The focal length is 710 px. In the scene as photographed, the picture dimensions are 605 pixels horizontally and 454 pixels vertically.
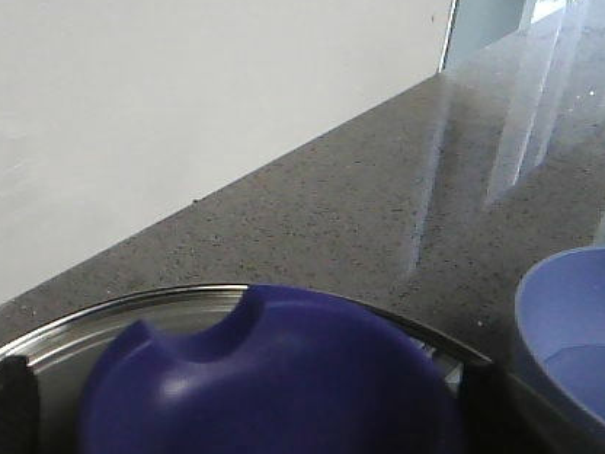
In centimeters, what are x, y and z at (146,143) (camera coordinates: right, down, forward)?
(-9.8, -5.3, 44.3)

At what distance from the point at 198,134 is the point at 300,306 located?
0.361 m

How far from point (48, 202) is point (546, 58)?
22.95 inches

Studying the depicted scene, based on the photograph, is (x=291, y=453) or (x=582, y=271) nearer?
(x=291, y=453)

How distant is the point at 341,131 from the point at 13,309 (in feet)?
1.030

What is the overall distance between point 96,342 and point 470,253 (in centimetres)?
34.0

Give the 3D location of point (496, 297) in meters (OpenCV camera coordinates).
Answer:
(0.117, 0.043, 0.448)

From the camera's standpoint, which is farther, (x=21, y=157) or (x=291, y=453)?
(x=21, y=157)

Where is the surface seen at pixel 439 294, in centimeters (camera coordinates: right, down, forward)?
(8.3, 4.1, 44.5)

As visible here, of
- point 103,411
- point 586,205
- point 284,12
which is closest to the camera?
point 103,411

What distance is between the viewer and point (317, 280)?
445mm

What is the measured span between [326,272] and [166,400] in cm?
33.7

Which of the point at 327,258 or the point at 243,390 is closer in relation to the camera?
the point at 243,390

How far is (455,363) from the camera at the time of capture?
0.651 feet

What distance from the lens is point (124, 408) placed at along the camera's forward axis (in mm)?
112

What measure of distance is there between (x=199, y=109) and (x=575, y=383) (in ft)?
0.897

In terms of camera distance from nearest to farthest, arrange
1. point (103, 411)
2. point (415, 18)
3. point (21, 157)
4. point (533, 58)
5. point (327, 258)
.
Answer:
point (103, 411)
point (21, 157)
point (327, 258)
point (415, 18)
point (533, 58)

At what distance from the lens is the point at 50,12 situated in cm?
34.9

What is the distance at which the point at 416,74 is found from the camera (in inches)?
27.71

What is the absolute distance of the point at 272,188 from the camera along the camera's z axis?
52.4 centimetres

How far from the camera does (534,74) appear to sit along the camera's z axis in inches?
29.37

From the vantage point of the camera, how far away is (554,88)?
28.46 inches

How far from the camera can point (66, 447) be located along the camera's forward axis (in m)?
0.166
